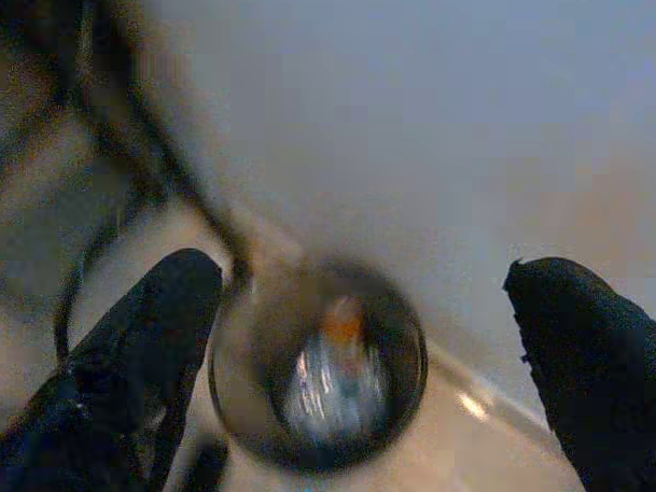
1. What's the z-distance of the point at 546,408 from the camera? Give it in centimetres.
About 8.6 centimetres.
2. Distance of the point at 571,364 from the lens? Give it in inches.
About 3.1 inches.
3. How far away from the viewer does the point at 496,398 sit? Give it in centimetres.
About 64.9 centimetres.
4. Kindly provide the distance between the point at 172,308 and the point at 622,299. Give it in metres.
About 0.080 metres.
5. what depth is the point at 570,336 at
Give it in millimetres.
About 79 millimetres.
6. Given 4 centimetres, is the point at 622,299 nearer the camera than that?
Nope.
